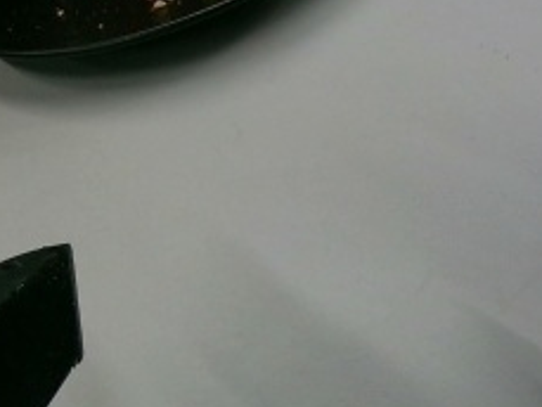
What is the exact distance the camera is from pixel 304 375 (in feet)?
0.389

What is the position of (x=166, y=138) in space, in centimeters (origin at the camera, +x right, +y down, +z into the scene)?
(-3.5, -2.2, 17.6)

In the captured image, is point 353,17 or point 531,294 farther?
point 353,17

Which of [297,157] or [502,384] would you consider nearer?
[502,384]

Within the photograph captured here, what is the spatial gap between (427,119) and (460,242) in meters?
0.045

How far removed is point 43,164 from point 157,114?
0.140ft

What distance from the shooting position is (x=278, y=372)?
0.394 ft

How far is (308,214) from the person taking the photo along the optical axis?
0.146 metres

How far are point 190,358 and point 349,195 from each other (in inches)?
2.43

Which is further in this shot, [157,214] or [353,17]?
[353,17]

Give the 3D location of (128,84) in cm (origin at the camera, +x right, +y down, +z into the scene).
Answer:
(-5.4, -4.6, 19.8)

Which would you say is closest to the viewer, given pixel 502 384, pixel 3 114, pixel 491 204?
pixel 502 384

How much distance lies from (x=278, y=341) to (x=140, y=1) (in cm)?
15.4

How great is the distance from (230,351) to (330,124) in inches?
3.08

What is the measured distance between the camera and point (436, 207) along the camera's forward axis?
138mm

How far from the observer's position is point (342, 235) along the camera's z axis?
5.48 inches

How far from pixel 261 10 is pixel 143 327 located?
137mm

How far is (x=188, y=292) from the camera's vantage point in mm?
138

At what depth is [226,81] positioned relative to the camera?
0.188 metres

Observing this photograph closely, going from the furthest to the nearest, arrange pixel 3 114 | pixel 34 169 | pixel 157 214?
pixel 3 114 → pixel 34 169 → pixel 157 214

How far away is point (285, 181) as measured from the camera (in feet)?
0.507

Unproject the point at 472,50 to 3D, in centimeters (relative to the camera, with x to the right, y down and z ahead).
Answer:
(6.8, -5.1, 17.2)

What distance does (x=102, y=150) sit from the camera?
7.03 inches
